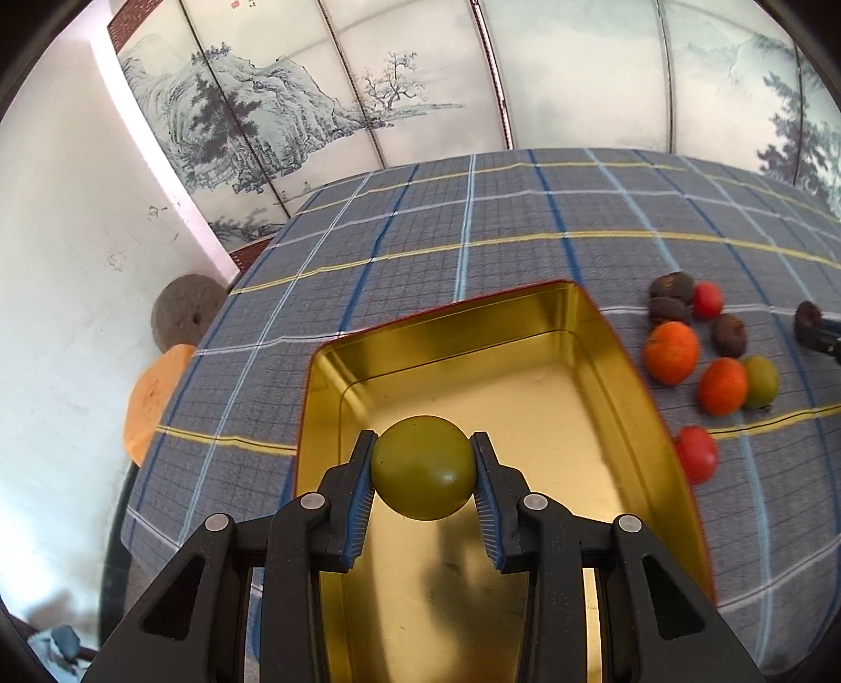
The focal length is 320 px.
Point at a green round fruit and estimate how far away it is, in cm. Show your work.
Location: (421, 458)
Endpoints: (371, 467), (475, 467)
Size in pixels = 475 - 371 = 104 px
Physical size ≈ 3.3 cm
Distance = focal length × physical size / size in pixels = 320 × 3.3 / 104 = 10.2 cm
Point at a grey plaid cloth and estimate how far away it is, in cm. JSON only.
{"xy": [378, 247], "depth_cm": 35.7}
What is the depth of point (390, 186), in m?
0.481
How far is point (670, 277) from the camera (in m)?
0.188
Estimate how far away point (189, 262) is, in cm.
127.8
